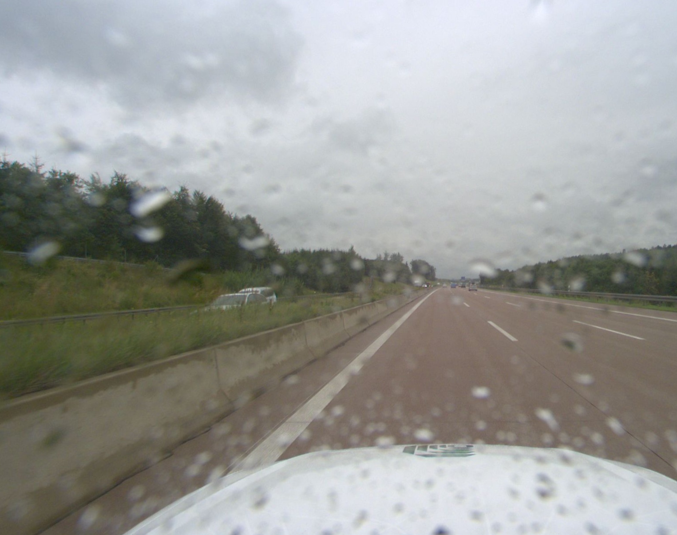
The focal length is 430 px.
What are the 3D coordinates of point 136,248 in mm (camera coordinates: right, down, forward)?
(-25264, -2300, 64208)

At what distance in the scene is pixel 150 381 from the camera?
4.56 meters

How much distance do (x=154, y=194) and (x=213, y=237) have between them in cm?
981

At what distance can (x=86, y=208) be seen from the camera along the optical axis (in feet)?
203

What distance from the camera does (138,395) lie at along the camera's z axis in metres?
4.36

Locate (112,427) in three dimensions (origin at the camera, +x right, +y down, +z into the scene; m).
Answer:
(-1.78, 1.31, 4.01)

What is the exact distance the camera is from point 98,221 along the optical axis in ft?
197

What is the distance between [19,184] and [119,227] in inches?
421

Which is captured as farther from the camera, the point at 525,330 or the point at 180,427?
the point at 525,330

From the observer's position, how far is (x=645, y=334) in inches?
431

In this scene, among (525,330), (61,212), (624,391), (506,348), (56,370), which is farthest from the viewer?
(61,212)

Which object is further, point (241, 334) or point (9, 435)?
point (241, 334)

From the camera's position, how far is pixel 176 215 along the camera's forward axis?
69.3 meters

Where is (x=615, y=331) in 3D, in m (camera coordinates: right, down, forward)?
(8.48, 1.95, 11.66)

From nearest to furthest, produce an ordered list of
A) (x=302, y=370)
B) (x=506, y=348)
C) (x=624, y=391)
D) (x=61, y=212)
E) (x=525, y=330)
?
(x=624, y=391) < (x=302, y=370) < (x=506, y=348) < (x=525, y=330) < (x=61, y=212)

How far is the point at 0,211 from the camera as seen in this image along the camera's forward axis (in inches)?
1885

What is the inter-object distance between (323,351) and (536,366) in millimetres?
4588

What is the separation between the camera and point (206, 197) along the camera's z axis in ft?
249

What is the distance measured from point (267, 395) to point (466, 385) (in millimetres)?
2873

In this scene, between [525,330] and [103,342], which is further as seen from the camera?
[525,330]

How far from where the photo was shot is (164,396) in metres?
4.66

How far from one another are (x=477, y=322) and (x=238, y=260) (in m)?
69.2

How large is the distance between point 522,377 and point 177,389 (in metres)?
4.81
